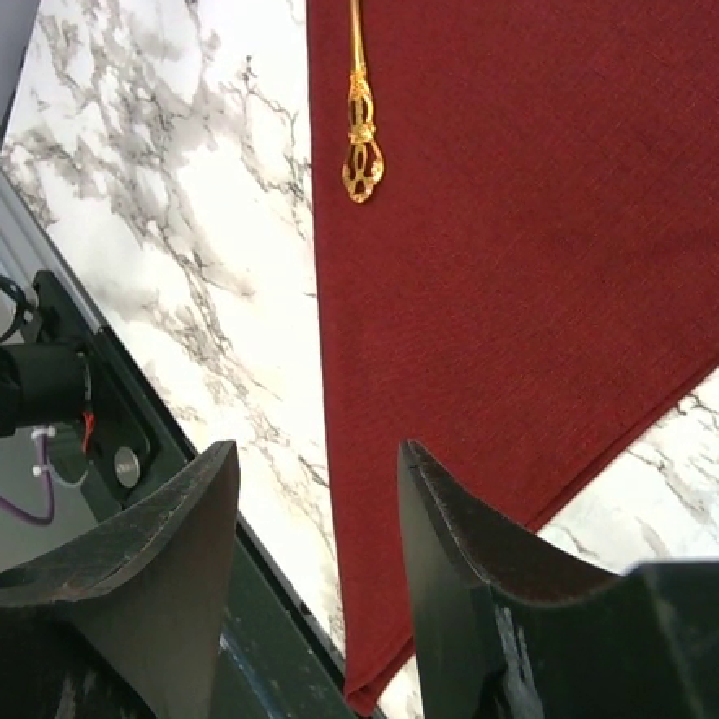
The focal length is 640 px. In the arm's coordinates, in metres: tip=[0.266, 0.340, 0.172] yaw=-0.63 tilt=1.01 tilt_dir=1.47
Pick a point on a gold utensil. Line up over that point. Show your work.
Gold utensil: at (365, 165)
Going straight down, the gripper lands at: (556, 400)
Offset right in the picture ≈ -0.095 m
Offset up in the picture ≈ 0.113 m
Picture right, in the arm's axes = (cos(yaw), sin(yaw)) = (cos(-0.63), sin(-0.63)) = (0.808, -0.589)
Picture up, in the arm's axes = (-sin(yaw), cos(yaw)) = (0.589, 0.808)
Move = offset right · picture right + offset up · picture up = -0.095 · (0.808, -0.589) + 0.113 · (0.589, 0.808) = (-0.010, 0.147) m
New position = tip + move = (0.266, 0.340) + (-0.010, 0.147) = (0.256, 0.487) m
Distance to move = √((-0.010)² + 0.147²) = 0.147 m
Lined up to begin with (within 0.02 m)? 0.147 ≥ 0.02, so no
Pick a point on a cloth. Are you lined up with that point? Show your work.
Cloth: at (622, 176)
Going straight down, the gripper lands at: (556, 400)
Offset right in the picture ≈ 0.027 m
Offset up in the picture ≈ 0.087 m
Picture right, in the arm's axes = (cos(yaw), sin(yaw)) = (cos(-0.63), sin(-0.63)) = (0.808, -0.589)
Picture up, in the arm's axes = (-sin(yaw), cos(yaw)) = (0.589, 0.808)
Move = offset right · picture right + offset up · picture up = 0.027 · (0.808, -0.589) + 0.087 · (0.589, 0.808) = (0.073, 0.054) m
New position = tip + move = (0.266, 0.340) + (0.073, 0.054) = (0.339, 0.394) m
Distance to move = √(0.073² + 0.054²) = 0.091 m
Lined up (within 0.02 m)? 0.091 ≥ 0.02, so no
